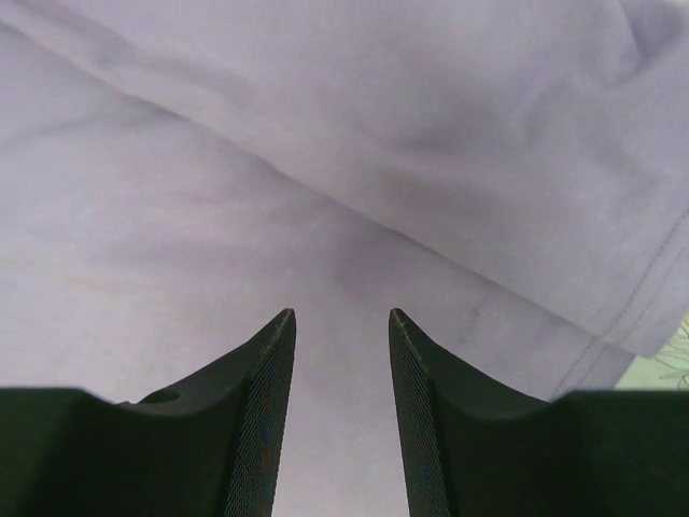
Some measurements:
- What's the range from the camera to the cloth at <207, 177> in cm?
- 19.0 cm
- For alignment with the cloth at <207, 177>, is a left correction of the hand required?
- yes
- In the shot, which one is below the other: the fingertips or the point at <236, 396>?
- the point at <236, 396>
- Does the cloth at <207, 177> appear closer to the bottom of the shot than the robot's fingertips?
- no
